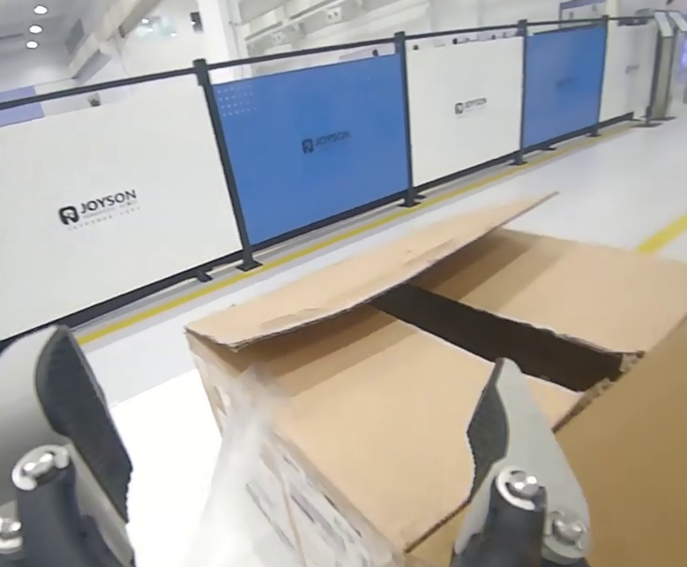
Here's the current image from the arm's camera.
How far is the spot at pixel (526,119) beyond the spot at pixel (342,66) as seen from the camera?
=> The spot at pixel (526,119) is 1.31 metres farther back.
How far is the spot at pixel (480,174) beyond the spot at pixel (545,184) as seen from the camera?
=> The spot at pixel (480,174) is 0.59 metres farther back.
How far is the spot at pixel (603,93) beyond the spot at pixel (141,371) as seen from the camera?
=> The spot at pixel (603,93) is 3.20 metres farther back.
Give me the range from the camera to the spot at pixel (485,77).
=> 3.70 metres.
How far is the spot at pixel (526,119) to the spot at pixel (603,93)?
=> roughly 1.37 metres
